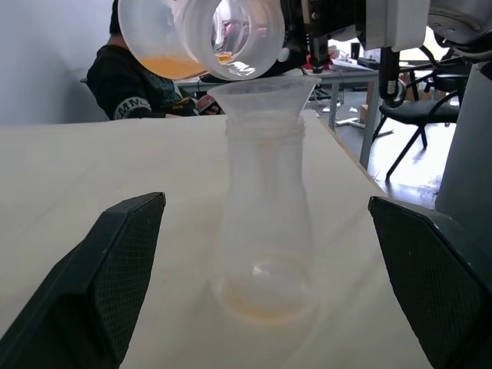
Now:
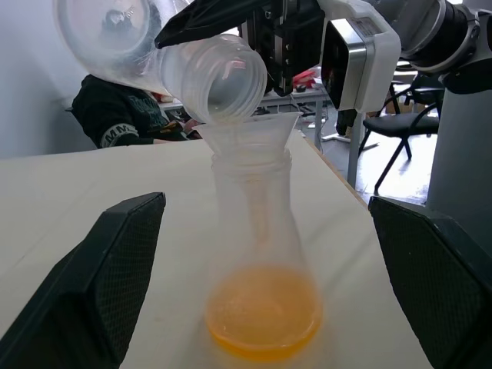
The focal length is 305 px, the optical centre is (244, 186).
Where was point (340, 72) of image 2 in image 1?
moved
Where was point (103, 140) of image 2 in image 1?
[116, 112]
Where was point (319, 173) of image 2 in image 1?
[332, 154]
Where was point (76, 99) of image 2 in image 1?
[91, 70]
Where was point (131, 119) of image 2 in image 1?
[144, 93]
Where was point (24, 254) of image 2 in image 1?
[38, 218]
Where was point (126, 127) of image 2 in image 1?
[139, 101]
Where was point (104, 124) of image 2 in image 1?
[117, 97]
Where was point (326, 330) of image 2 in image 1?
[330, 306]
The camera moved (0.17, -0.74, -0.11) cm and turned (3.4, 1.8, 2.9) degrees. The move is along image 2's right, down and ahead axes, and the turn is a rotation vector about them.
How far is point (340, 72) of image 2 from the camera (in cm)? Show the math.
In image 1: it moved, so can't triangulate
Depth: about 15.2 cm
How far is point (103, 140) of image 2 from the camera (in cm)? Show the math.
In image 1: (116, 112)
Lens distortion: small
With the camera's turn undone = (116, 112) rotated by (-3.4, -1.8, -2.9) degrees = (103, 137)
Shift in y = 137 - 140 = -3 px, too small to triangulate
Depth: about 89.5 cm
